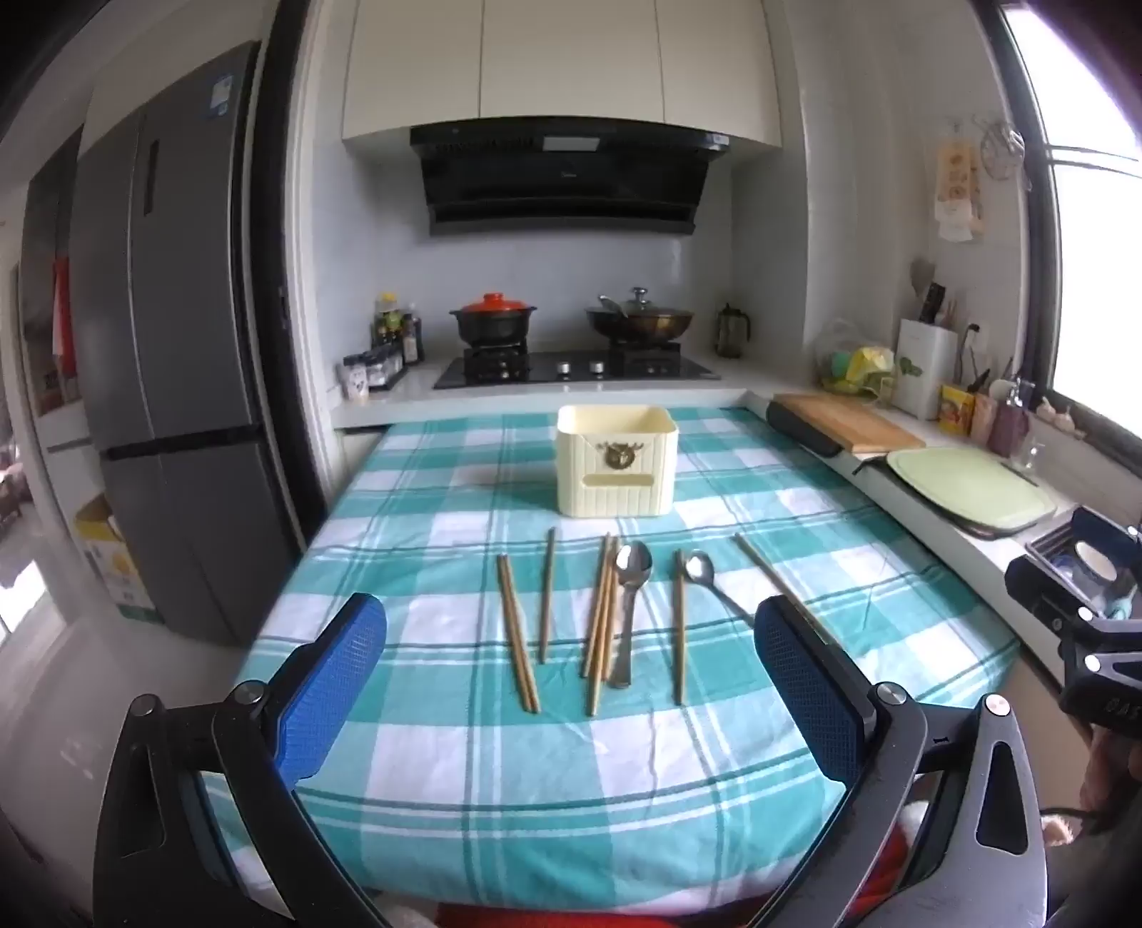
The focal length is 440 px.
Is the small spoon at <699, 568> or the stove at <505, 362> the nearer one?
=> the small spoon
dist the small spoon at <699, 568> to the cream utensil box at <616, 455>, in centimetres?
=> roughly 18.3 cm
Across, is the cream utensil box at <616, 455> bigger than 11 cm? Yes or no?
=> yes
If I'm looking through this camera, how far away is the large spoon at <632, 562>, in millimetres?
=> roughly 496 mm
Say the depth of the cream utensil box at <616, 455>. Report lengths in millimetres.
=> roughly 575 mm
